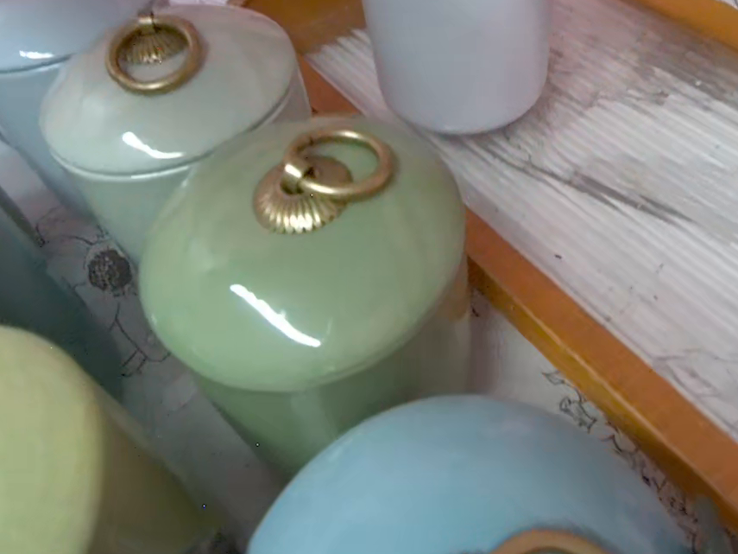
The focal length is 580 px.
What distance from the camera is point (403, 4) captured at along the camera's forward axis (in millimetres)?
198

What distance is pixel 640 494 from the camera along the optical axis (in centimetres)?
9.4

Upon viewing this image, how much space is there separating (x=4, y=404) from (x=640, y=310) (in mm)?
178

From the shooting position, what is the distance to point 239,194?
13.6 cm

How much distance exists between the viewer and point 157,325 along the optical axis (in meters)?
0.136

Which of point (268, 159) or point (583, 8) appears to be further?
point (583, 8)

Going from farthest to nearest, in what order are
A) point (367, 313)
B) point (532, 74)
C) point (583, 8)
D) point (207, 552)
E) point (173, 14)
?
point (583, 8) → point (532, 74) → point (173, 14) → point (367, 313) → point (207, 552)

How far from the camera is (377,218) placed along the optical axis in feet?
0.415

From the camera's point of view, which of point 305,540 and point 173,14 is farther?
point 173,14

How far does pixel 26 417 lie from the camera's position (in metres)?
0.104

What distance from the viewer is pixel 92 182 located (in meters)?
0.172

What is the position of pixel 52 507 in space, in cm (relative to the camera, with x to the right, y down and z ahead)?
(-4.6, 3.1, 9.8)

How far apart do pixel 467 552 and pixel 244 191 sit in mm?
85

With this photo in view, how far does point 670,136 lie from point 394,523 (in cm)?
21.7

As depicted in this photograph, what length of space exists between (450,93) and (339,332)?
13.0cm

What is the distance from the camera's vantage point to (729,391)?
172 mm

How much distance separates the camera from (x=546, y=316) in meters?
0.179

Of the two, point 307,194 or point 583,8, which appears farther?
point 583,8

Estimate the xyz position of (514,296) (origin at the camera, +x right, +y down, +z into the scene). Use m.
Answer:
(0.048, 0.006, 0.185)

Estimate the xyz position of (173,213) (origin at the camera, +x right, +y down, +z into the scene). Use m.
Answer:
(-0.044, -0.014, 0.143)

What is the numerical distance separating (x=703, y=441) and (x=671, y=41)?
21.1 centimetres

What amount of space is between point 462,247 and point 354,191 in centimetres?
2.7

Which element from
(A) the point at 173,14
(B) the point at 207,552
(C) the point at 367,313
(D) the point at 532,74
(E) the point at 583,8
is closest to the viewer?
(B) the point at 207,552
